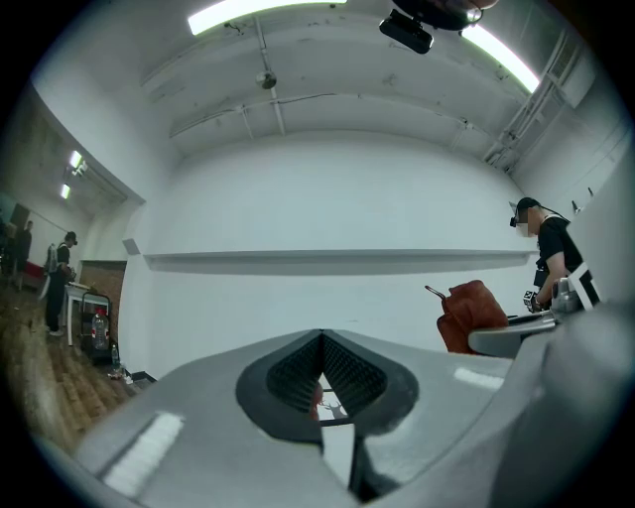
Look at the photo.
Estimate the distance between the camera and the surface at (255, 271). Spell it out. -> One hundred ten centimetres
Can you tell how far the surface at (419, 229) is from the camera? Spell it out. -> One hundred one centimetres
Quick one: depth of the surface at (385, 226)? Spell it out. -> One hundred two centimetres
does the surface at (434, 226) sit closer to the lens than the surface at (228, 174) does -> Yes
